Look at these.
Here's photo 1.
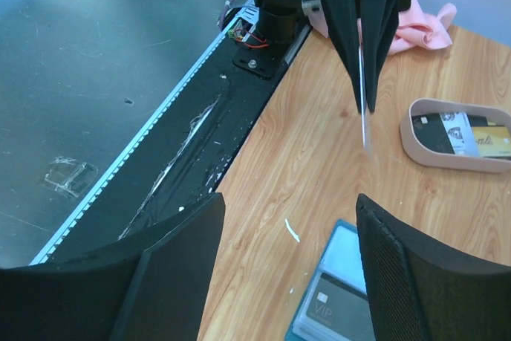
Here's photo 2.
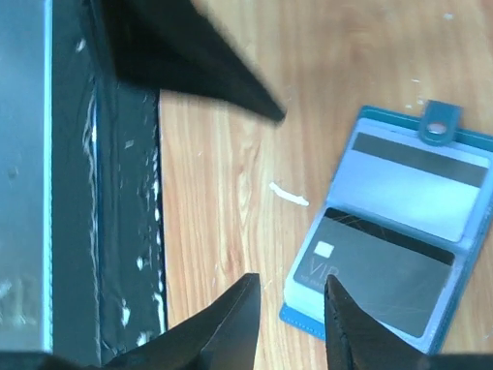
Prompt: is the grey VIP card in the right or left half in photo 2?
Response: right

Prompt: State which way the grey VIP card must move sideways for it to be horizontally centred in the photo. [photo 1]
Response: left

